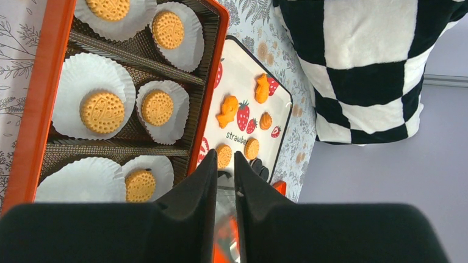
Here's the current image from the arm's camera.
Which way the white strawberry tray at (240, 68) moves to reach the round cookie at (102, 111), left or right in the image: left.
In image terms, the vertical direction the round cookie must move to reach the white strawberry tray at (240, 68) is up.
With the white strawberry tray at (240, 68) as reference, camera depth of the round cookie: closer.
